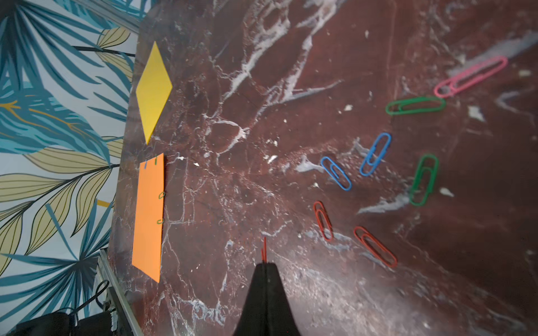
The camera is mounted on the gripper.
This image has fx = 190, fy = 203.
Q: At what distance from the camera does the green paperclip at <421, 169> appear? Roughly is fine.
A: The distance between the lens and the green paperclip at <421, 169> is 4 inches.
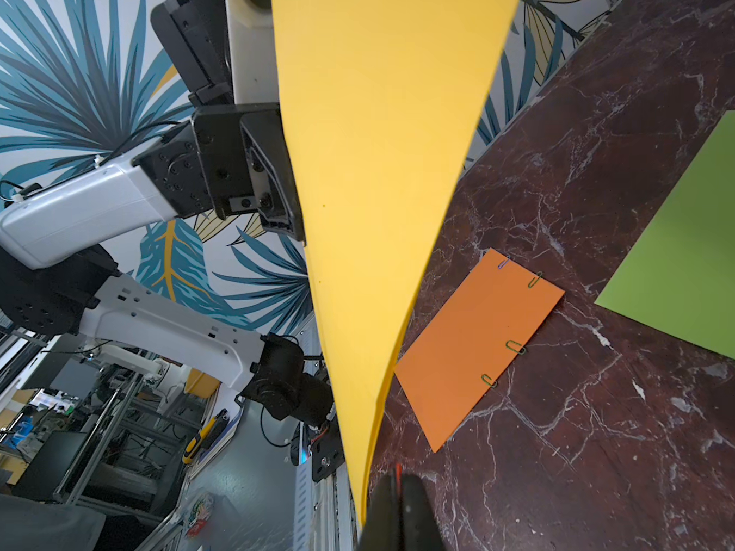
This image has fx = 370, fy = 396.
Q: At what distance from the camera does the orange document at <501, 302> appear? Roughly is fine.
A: The distance between the lens and the orange document at <501, 302> is 17 inches.
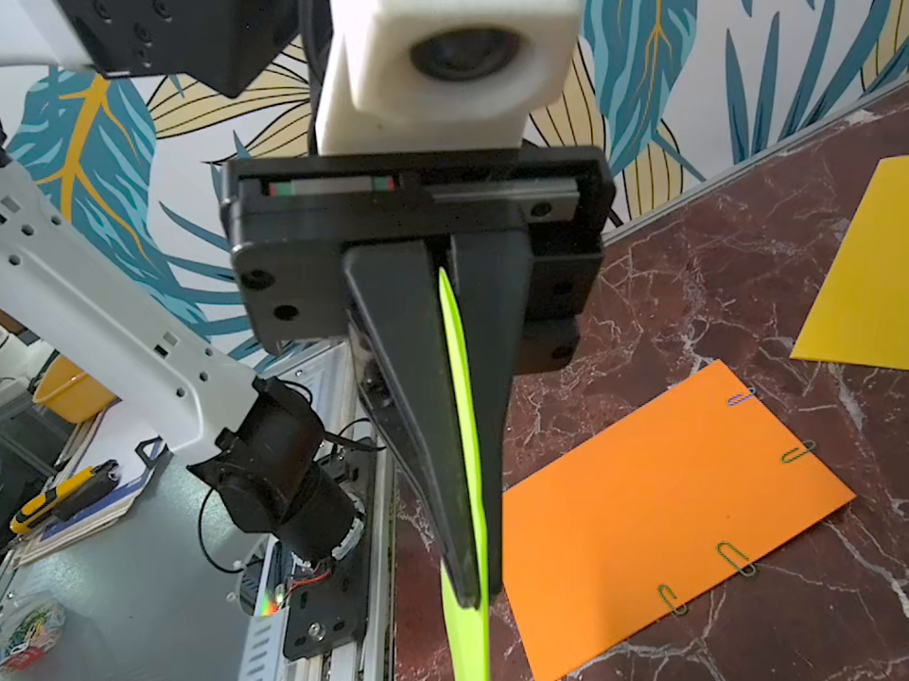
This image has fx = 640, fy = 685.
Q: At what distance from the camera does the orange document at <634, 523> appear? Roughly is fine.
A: The distance between the lens and the orange document at <634, 523> is 17 inches.
